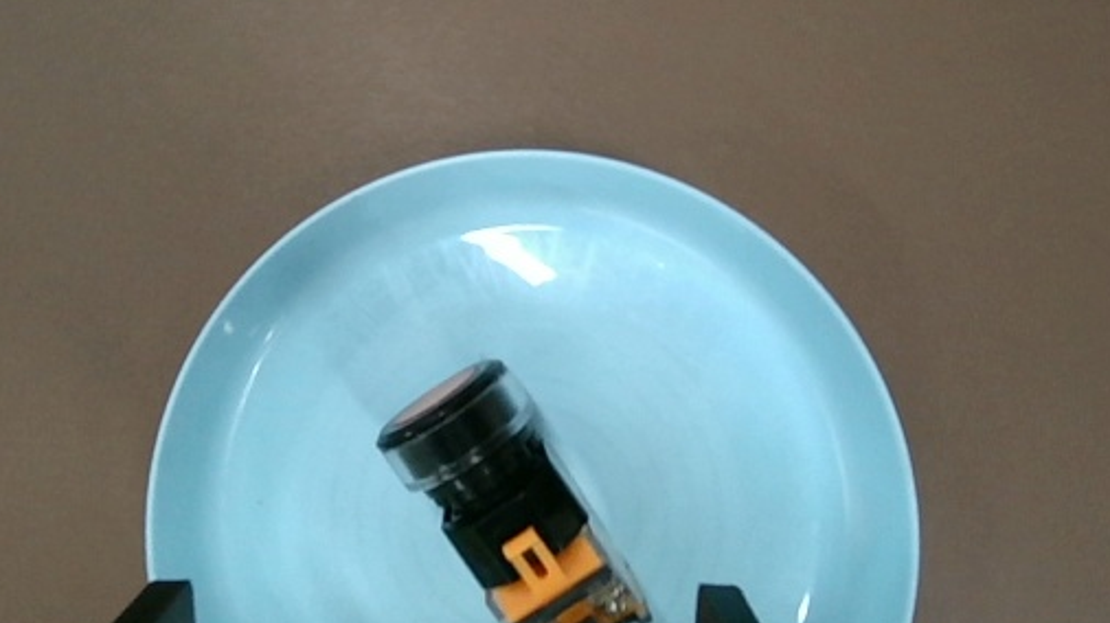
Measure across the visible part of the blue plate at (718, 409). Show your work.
Real span ≈ 18.4 cm
Opposite edges: (150, 489), (913, 489)
Span in pixels = 913 − 150 = 763 px
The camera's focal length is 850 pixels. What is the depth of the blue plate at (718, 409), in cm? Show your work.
Depth = focal length × real span / span in pixels = 850 × 18.4 / 763 = 20.5 cm
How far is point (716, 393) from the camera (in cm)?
21.5
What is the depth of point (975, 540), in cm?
21.5
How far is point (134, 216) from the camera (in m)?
0.233
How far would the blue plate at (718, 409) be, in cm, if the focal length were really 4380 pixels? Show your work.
Depth = focal length × real span / span in pixels = 4380 × 18.4 / 763 = 105.6 cm
